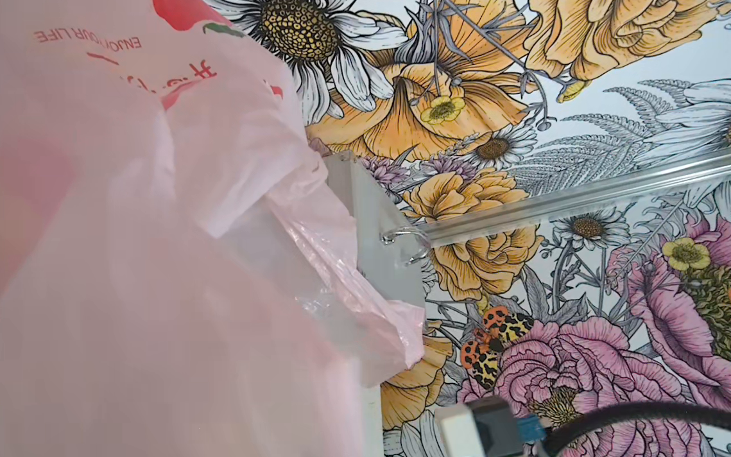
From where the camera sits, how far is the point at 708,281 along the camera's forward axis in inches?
31.16

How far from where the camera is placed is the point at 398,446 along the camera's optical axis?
87.4cm

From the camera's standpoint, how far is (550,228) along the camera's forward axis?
926 mm

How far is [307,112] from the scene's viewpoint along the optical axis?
663 mm

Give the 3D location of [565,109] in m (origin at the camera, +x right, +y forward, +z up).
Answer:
(0.303, 0.716, 0.172)

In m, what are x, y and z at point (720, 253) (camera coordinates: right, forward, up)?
(0.588, 0.801, -0.040)

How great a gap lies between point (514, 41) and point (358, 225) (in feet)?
1.053

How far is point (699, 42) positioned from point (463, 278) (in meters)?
0.519

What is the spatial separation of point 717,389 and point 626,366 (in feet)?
0.376

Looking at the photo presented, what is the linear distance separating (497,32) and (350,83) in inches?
7.77

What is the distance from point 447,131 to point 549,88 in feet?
0.505

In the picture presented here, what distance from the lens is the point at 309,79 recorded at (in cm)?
61.0

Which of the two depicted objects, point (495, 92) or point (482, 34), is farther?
point (495, 92)

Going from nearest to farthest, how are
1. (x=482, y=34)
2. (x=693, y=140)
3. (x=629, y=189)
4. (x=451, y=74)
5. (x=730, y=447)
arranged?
(x=482, y=34), (x=451, y=74), (x=730, y=447), (x=693, y=140), (x=629, y=189)

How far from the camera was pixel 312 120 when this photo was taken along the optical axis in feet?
2.228

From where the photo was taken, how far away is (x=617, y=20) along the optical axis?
58.7cm

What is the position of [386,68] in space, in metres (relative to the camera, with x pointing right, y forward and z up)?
(0.023, 0.607, 0.205)

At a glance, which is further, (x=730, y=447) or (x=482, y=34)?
(x=730, y=447)

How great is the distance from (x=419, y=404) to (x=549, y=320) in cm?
29.4

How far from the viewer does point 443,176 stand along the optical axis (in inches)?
33.25

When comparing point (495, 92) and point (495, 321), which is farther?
point (495, 321)

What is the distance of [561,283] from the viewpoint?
2.879ft

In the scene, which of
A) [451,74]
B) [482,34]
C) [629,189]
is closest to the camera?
[482,34]
